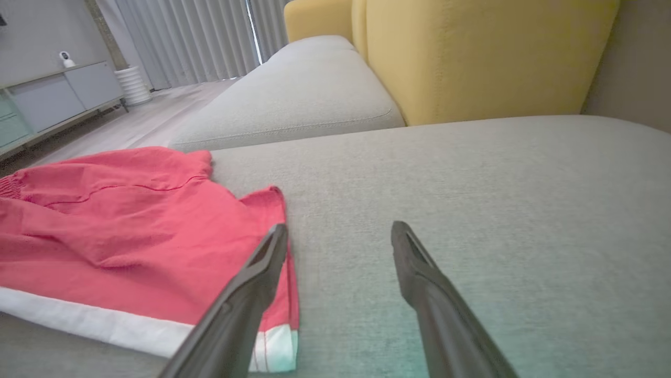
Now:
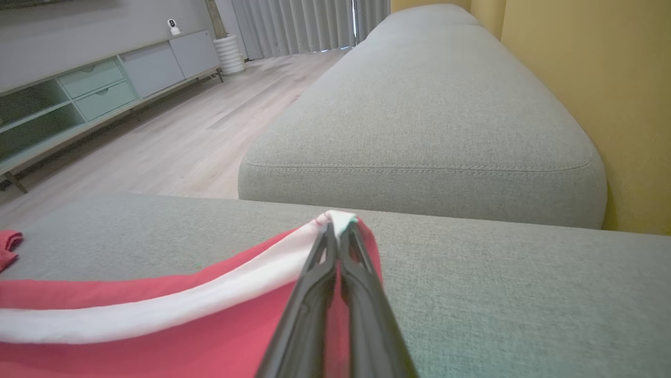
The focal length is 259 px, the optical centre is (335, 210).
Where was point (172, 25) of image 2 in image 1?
[65, 58]
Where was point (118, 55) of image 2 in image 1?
[6, 89]
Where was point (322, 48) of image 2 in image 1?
[230, 76]
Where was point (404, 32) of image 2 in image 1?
[295, 56]
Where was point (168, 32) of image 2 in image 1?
[61, 64]
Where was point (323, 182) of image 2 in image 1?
[234, 147]
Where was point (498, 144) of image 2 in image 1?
[338, 108]
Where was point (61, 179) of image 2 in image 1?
out of view
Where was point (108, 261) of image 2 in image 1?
hidden
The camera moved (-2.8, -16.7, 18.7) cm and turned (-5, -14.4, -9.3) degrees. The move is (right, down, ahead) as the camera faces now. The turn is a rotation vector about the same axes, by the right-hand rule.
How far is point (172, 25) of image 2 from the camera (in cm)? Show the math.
Same point in image 1: (65, 58)
Lens distortion: too large to triangulate
Estimated depth ~ 241.6 cm
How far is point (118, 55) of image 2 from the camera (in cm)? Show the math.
Same point in image 1: (6, 89)
Lens distortion: too large to triangulate
Estimated depth ~ 175.2 cm
